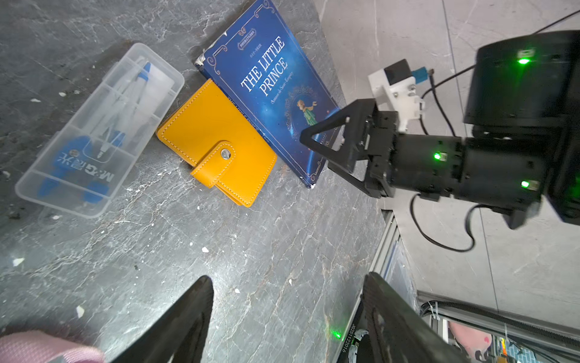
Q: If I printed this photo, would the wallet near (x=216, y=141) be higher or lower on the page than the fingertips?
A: The wallet near (x=216, y=141) is higher in the photo.
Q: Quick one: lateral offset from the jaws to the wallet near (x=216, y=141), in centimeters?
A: For the wallet near (x=216, y=141): 6.9 centimeters left.
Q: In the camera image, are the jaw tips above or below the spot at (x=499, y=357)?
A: In the camera image, the jaw tips are above the spot at (x=499, y=357).
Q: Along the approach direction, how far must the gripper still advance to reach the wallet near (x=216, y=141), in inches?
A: 5.1 inches in the pointing direction.
